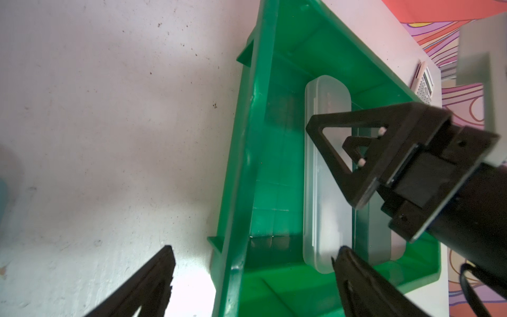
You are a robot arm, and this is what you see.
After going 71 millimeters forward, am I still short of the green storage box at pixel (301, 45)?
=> Yes
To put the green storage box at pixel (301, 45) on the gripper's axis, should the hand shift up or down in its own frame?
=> Up
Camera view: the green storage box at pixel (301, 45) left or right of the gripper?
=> Right
